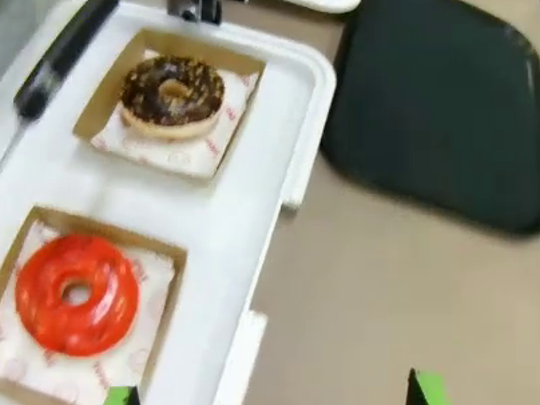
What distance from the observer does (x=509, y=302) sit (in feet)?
1.308

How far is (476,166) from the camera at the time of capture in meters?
0.465

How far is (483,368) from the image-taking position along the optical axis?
365 mm

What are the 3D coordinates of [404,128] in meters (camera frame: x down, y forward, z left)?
(-0.076, 0.472, -0.135)

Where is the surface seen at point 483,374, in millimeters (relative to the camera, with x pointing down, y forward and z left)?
(141, 363, -183)

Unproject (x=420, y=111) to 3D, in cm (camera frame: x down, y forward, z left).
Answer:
(-9.8, 48.8, -15.8)

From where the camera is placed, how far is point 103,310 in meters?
0.313

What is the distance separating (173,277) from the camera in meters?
0.357

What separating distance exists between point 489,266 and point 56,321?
0.369 metres

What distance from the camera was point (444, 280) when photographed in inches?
15.74

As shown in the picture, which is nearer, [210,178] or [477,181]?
[210,178]

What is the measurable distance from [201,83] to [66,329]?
240 millimetres

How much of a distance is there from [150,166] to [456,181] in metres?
0.287

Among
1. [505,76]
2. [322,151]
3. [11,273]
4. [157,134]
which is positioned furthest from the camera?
[505,76]

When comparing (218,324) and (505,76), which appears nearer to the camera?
(218,324)

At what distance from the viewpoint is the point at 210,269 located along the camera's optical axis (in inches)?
14.67

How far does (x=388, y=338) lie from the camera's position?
1.207 feet

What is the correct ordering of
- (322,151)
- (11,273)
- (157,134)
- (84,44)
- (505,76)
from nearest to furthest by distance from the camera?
(84,44)
(11,273)
(157,134)
(322,151)
(505,76)

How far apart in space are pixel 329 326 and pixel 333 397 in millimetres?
56

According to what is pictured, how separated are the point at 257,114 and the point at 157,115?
0.097m

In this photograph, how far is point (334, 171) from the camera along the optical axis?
438mm

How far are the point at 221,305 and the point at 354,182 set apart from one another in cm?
16.8
